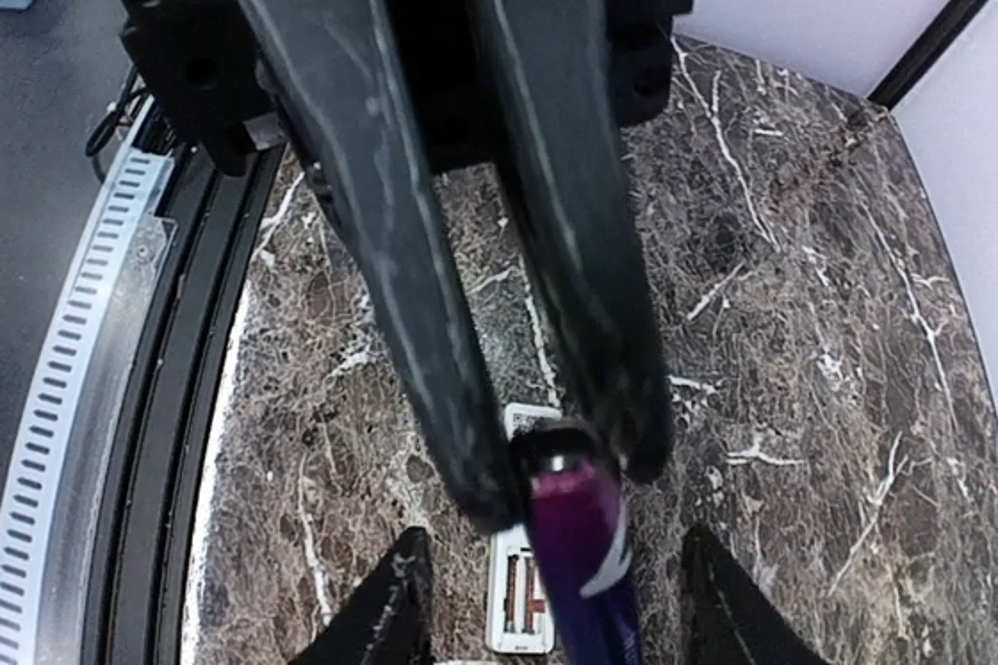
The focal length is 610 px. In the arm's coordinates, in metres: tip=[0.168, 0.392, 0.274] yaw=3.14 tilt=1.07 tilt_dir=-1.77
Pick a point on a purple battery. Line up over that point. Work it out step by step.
Purple battery: at (576, 526)
Going straight down, the gripper lands at: (402, 585)
Offset right in the image ≈ -0.015 m (measured in the arm's xy plane; from this camera angle, the point appears right of the landing spot)
Offset up in the image ≈ -0.002 m
Image right, in the arm's axes = (cos(yaw), sin(yaw)) = (cos(3.14), sin(3.14)) = (-1.000, 0.002)
Image up, in the arm's axes = (-sin(yaw), cos(yaw)) = (-0.002, -1.000)
Move = offset right · image right + offset up · image up = -0.015 · (-1.000, 0.002) + (-0.002) · (-0.002, -1.000) = (0.015, 0.002) m
Target = tip + move = (0.168, 0.392) + (0.015, 0.002) = (0.183, 0.394) m
Distance to move = √(0.015² + 0.002²) = 0.015 m
Already lined up (within 0.02 m)? 0.015 < 0.02, so yes
